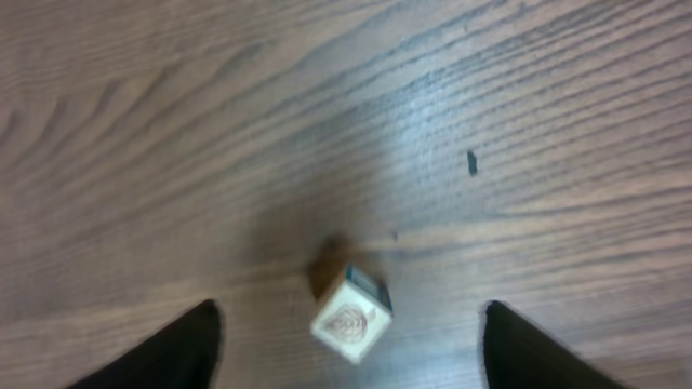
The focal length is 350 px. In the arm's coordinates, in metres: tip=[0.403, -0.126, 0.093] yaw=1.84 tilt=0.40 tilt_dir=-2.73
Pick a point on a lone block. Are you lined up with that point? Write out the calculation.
Lone block: at (351, 317)
Spot straight below the gripper: (356, 244)
Gap right in the picture: about -0.001 m
Gap up in the picture: about -0.029 m
Picture right, in the arm's axes = (cos(yaw), sin(yaw)) = (cos(1.84), sin(1.84)) = (-0.266, 0.964)
Picture up, in the arm's axes = (-sin(yaw), cos(yaw)) = (-0.964, -0.266)
Move = gap right * picture right + gap up * picture up = -0.001 * (-0.266, 0.964) + (-0.029) * (-0.964, -0.266) = (0.028, 0.007) m
Target = tip + move = (0.403, -0.126) + (0.028, 0.007) = (0.431, -0.119) m
Length of the move = sqrt(0.028^2 + 0.007^2) = 0.029 m
Lined up (within 0.02 m)? 0.029 >= 0.02, so no
